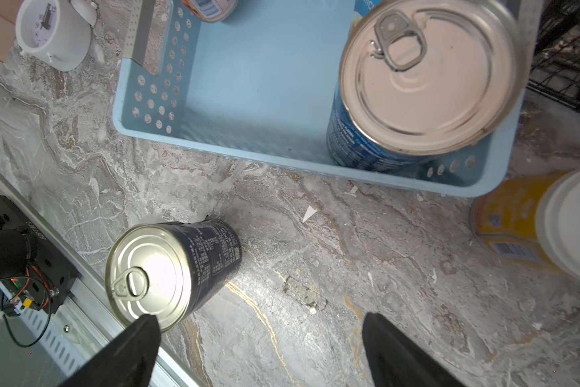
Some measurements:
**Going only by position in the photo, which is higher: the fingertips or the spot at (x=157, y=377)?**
The fingertips are higher in the photo.

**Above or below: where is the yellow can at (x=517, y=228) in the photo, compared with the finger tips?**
The yellow can at (x=517, y=228) appears above the finger tips in the photo.

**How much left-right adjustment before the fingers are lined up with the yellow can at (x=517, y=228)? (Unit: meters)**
Should be 0.172 meters right.

